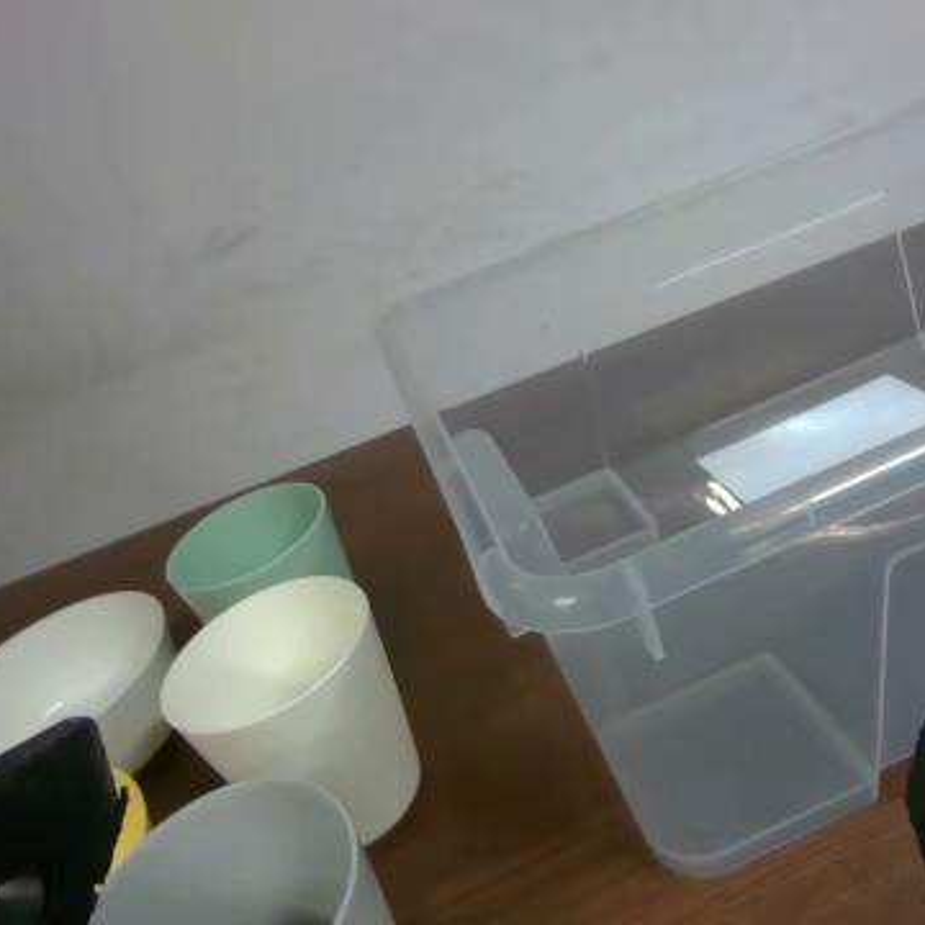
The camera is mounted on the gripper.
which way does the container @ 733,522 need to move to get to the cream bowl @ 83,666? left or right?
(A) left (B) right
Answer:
A
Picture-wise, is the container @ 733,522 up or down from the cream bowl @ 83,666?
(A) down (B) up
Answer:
B
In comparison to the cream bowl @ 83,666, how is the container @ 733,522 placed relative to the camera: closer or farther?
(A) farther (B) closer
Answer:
B
